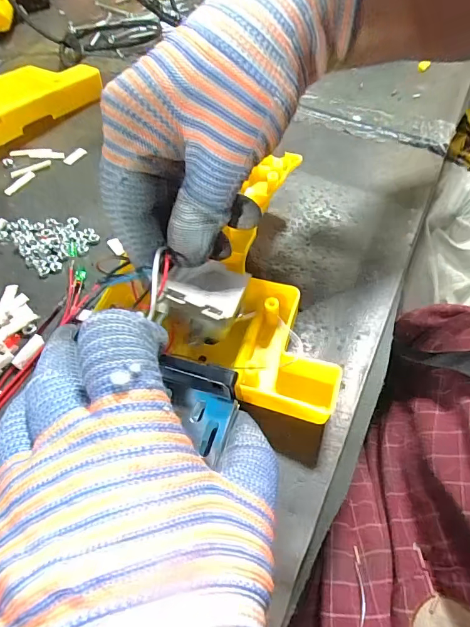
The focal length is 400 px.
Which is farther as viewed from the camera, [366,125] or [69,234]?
[366,125]

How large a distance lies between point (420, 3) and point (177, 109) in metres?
0.13

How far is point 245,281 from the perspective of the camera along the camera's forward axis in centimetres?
19.2

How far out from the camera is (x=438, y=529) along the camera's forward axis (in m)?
0.24

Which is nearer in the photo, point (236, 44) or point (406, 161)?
point (236, 44)

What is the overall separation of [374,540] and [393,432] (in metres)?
0.07

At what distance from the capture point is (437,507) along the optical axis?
0.790ft

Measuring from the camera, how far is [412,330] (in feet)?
1.21

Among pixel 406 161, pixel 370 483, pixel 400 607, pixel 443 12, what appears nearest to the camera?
pixel 443 12

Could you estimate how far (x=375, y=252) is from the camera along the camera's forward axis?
26.3 cm

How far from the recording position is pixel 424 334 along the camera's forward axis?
358 mm

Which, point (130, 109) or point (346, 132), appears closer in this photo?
point (130, 109)

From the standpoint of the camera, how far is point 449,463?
23.5 centimetres

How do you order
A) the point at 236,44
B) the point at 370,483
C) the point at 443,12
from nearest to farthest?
the point at 236,44
the point at 443,12
the point at 370,483

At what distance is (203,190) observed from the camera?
0.17 metres

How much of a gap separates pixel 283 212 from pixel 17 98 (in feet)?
0.77

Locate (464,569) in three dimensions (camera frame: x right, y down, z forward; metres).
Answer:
(0.126, 0.140, 0.220)

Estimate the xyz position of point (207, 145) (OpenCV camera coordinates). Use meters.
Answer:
(-0.011, -0.066, 0.158)

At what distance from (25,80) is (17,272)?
7.70 inches

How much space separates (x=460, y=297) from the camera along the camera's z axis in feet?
3.77

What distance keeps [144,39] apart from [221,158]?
0.37 meters

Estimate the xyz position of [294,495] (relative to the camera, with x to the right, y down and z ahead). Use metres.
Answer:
(0.027, 0.082, 0.180)

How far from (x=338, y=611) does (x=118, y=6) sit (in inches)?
25.83
